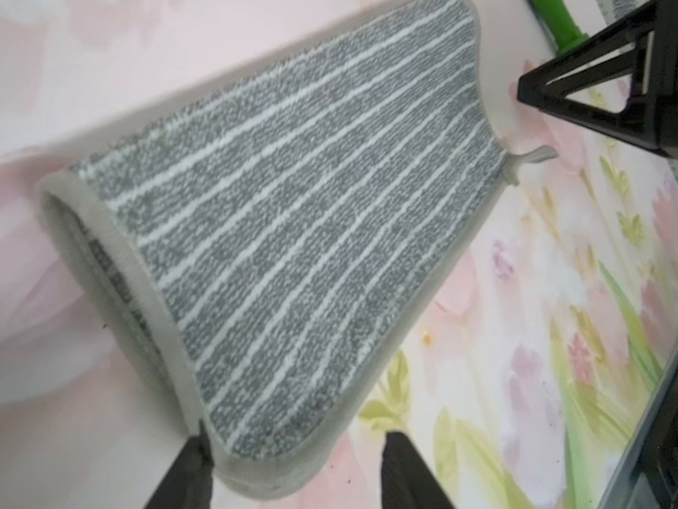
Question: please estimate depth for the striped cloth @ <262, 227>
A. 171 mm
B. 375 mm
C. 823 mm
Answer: A. 171 mm

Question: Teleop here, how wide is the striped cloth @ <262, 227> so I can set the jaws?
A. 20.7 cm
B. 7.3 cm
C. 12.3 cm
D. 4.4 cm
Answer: C. 12.3 cm

